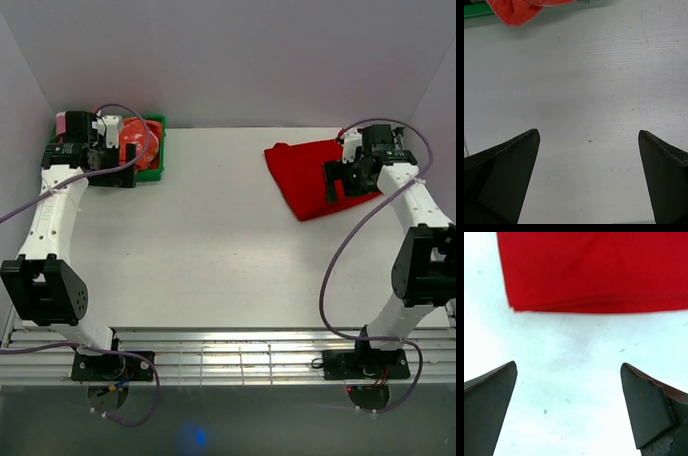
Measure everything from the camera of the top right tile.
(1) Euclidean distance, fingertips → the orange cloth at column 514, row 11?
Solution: 20.1 centimeters.
